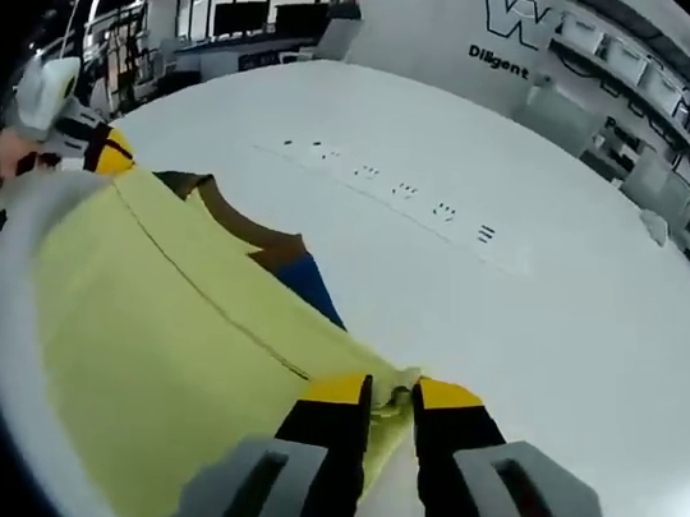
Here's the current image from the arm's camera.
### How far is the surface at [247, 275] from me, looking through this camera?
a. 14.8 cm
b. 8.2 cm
a.

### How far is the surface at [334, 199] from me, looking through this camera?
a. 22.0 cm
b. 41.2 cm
a.

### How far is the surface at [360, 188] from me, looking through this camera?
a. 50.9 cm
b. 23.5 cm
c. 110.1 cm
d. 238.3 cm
b.

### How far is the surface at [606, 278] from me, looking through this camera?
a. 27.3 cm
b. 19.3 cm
b.

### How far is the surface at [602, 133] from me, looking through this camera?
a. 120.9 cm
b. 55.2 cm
a.

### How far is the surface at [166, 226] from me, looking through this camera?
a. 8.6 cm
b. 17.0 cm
b.

